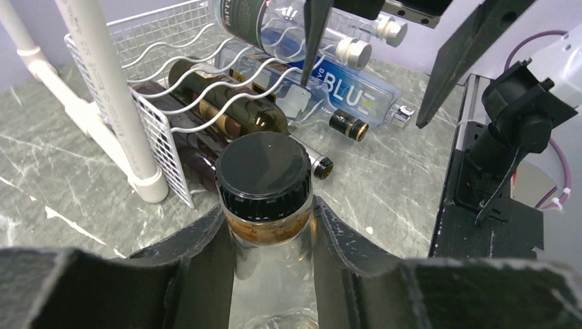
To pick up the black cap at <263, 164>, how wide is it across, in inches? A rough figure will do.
Just about 1 inch.
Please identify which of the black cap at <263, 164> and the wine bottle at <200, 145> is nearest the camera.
The black cap is closest.
